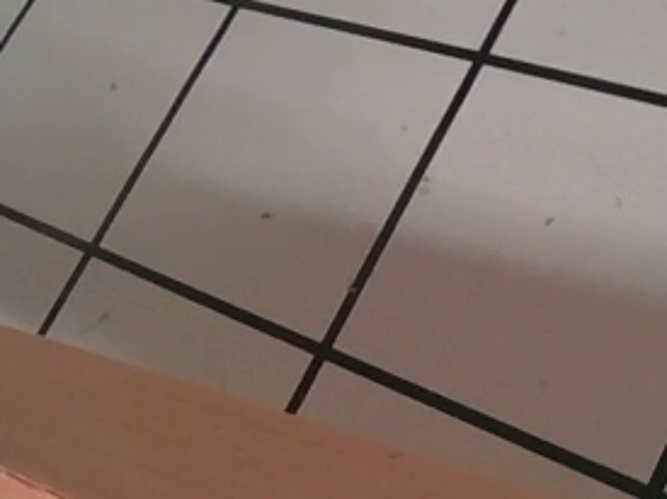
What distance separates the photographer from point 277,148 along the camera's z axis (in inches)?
12.22

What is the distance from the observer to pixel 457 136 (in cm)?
28.2

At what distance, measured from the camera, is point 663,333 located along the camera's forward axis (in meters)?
0.228

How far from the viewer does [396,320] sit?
264mm

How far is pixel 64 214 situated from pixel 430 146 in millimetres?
134

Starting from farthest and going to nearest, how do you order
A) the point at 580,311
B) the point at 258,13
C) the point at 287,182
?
the point at 258,13
the point at 287,182
the point at 580,311

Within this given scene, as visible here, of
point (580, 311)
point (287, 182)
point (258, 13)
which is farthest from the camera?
point (258, 13)

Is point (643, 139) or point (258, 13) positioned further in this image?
point (258, 13)

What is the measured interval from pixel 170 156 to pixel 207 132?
1.5 cm

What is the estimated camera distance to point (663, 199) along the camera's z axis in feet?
0.801

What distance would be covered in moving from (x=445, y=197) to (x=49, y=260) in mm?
141

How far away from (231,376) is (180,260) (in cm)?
4.7

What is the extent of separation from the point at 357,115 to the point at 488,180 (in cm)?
5.3

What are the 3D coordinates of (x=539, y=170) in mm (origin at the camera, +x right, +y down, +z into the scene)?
(57, -22, 265)

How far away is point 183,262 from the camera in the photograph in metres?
0.307

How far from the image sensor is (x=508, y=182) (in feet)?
0.877

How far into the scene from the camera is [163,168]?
329mm

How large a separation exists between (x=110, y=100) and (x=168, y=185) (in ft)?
0.166

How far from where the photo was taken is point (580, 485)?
0.725 ft

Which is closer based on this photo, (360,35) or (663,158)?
(663,158)

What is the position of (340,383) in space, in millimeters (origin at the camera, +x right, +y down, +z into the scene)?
(2, 37, 263)

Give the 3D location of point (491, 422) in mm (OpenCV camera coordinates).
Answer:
(40, 44, 238)

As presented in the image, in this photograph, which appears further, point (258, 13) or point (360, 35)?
point (258, 13)
